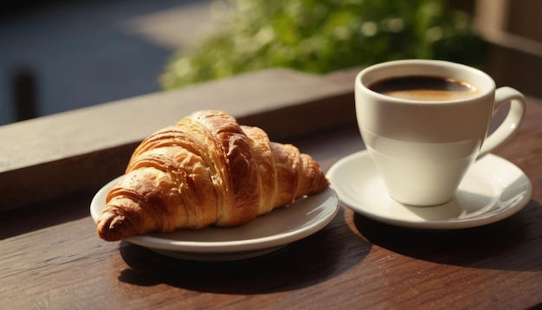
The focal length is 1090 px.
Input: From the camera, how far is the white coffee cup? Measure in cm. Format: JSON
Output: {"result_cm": 66.2}
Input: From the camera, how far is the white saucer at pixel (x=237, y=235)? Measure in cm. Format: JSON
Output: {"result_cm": 64.9}
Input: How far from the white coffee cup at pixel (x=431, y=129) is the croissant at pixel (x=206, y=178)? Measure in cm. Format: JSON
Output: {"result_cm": 14.0}
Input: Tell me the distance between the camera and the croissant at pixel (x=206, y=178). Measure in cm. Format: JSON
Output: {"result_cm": 64.5}
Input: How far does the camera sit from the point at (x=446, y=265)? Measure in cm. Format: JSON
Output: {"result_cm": 64.1}
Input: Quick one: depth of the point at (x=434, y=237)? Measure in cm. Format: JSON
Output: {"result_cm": 67.5}
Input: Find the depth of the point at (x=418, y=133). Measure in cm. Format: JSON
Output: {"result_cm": 66.5}
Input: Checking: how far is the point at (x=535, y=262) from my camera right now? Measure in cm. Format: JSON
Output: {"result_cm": 64.4}
